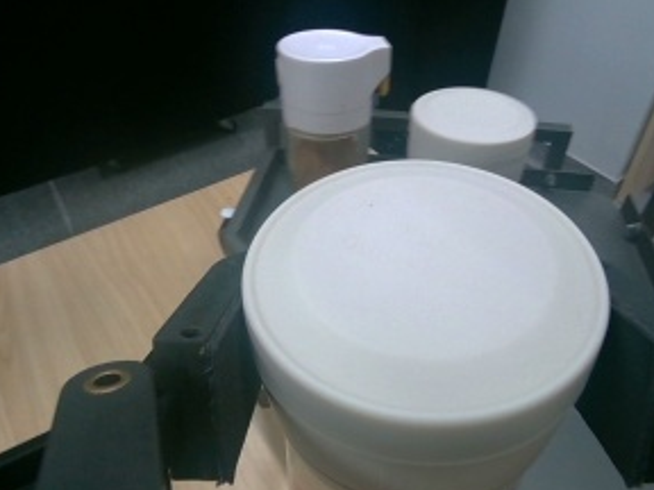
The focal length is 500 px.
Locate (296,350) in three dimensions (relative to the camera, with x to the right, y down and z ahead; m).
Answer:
(-0.004, 0.014, 0.067)

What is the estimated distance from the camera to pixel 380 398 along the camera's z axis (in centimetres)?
6.1

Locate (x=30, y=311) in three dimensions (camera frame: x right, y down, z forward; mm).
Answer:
(-324, 74, 566)

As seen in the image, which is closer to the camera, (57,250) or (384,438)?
(384,438)

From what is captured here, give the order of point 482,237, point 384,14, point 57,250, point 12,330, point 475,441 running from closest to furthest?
point 475,441
point 482,237
point 12,330
point 57,250
point 384,14

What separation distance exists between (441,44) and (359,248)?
176.2cm

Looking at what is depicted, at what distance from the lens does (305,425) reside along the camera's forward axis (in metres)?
0.070

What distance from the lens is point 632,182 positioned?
5.279 feet

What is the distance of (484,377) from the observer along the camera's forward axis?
6.2 cm

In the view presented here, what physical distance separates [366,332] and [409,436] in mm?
15

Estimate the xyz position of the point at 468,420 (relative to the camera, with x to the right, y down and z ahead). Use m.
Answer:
(0.017, 0.021, 0.058)

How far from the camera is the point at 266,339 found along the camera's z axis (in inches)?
2.71

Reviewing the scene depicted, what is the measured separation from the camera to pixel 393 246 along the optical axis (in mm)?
80

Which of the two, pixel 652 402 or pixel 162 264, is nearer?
pixel 652 402

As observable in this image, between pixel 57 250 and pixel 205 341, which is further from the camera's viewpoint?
pixel 57 250

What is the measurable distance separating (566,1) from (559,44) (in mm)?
133

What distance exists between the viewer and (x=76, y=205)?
5.264 feet

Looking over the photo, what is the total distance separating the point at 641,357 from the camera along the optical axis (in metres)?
0.069

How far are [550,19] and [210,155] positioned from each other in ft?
4.104

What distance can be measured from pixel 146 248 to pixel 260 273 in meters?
0.602

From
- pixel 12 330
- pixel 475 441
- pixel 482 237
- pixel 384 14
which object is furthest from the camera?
pixel 384 14

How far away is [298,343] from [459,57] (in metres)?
1.836

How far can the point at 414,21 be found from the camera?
1.598m
